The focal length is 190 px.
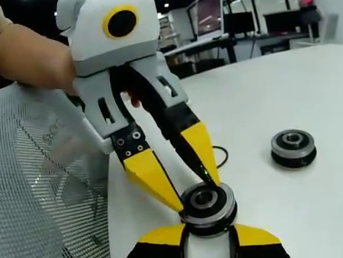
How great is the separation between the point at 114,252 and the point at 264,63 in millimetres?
629

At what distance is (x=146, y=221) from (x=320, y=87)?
1.142 ft

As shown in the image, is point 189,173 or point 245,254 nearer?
point 245,254

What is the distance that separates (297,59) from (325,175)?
54.8 centimetres

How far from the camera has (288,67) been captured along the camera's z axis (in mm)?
432

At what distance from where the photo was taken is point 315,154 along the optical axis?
13.1cm

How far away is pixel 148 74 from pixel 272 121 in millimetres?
165

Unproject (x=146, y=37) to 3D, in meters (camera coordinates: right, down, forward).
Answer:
(-0.022, -0.072, 0.140)

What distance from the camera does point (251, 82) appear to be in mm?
387

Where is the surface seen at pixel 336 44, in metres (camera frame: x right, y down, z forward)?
(0.860, -0.473, 0.677)

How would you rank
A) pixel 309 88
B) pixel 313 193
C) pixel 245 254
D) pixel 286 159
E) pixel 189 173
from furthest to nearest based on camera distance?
1. pixel 309 88
2. pixel 189 173
3. pixel 286 159
4. pixel 313 193
5. pixel 245 254

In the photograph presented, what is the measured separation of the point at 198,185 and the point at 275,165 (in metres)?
0.076

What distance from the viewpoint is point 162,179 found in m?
0.122

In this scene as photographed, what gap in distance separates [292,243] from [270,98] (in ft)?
0.824

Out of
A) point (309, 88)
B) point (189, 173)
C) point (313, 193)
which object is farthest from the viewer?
point (309, 88)

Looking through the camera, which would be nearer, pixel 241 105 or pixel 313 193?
pixel 313 193

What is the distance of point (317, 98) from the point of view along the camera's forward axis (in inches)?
9.16

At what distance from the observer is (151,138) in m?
0.286

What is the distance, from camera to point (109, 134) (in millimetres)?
130

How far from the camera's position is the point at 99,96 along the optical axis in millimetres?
140

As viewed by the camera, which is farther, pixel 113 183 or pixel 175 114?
pixel 113 183

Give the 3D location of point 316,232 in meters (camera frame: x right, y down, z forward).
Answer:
(0.088, 0.067, 0.083)

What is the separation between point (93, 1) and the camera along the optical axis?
106 mm
